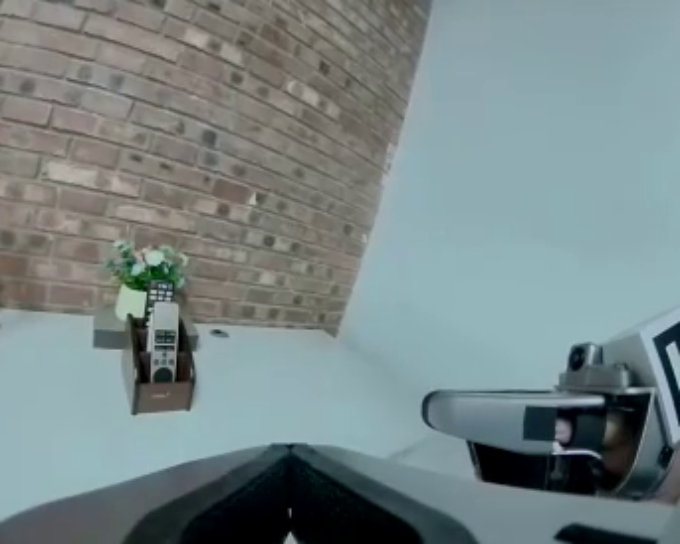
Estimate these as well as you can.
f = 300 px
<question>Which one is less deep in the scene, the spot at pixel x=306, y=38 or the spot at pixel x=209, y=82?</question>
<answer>The spot at pixel x=209, y=82.</answer>
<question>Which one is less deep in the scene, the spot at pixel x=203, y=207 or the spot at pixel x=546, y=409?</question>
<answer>The spot at pixel x=546, y=409.</answer>
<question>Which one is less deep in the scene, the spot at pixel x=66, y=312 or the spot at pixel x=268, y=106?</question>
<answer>The spot at pixel x=66, y=312.</answer>
